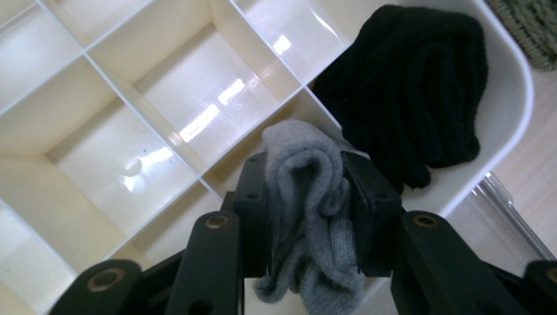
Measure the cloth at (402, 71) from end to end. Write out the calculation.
True size ≈ 6.6 cm
Edges: (361, 29), (478, 149)
Apparent size = √((478 - 361)² + (149 - 29)²) = 168 px
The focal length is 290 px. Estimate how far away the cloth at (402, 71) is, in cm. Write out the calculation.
Distance from the camera = focal length · true size / apparent size = 290 · 6.6 / 168 = 11.4 cm
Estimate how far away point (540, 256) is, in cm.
19.3
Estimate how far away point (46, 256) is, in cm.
14.4
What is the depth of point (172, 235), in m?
0.154
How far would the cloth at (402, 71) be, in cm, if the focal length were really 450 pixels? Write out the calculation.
Distance from the camera = focal length · true size / apparent size = 450 · 6.6 / 168 = 17.7 cm
